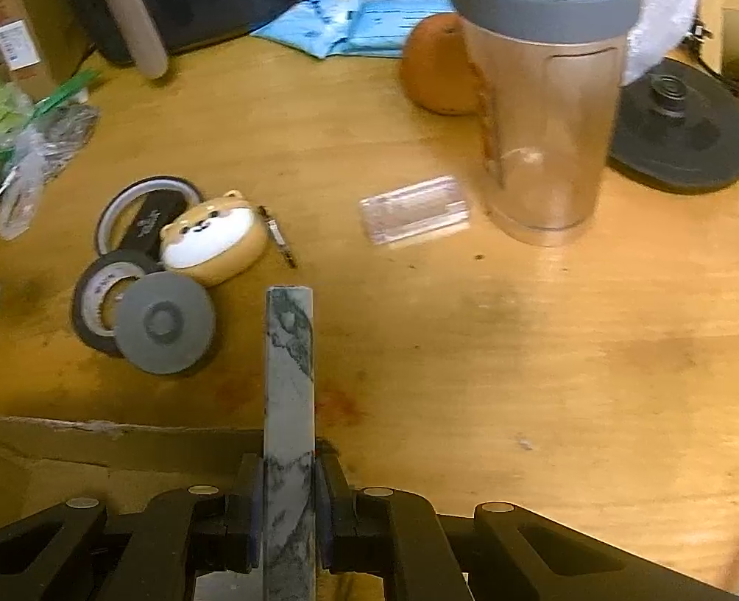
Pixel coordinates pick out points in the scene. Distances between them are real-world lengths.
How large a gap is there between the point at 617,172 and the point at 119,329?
13.19 inches

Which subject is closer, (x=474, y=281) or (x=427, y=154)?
(x=474, y=281)

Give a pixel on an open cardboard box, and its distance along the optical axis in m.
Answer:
(38,464), 0.302 m

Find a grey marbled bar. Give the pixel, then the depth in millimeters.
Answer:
[290, 371], 126 millimeters

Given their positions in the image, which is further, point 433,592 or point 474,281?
point 474,281

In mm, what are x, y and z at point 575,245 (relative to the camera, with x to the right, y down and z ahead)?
(128, -35, 325)

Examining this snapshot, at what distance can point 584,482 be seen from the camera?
0.253 metres

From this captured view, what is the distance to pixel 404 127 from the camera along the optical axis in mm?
407

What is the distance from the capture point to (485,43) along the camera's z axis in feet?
0.735

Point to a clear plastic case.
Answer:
(414, 210)

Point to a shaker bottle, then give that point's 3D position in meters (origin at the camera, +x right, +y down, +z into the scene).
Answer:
(547, 68), at (0.080, -0.100, 0.218)

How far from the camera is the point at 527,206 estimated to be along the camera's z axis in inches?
12.06

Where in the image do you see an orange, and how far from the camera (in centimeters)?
[436,63], 36.3 centimeters

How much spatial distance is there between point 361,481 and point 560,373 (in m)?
0.121

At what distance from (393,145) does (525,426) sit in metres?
0.226

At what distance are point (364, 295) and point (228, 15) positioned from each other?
36.6cm

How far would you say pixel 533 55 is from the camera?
0.213 m

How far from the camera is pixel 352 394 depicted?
0.301 m

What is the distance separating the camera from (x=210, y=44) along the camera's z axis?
0.539m

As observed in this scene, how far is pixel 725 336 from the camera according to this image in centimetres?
27.6

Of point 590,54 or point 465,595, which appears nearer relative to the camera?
point 465,595

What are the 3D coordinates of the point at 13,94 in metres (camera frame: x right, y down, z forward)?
(-0.391, -0.244, 0.499)
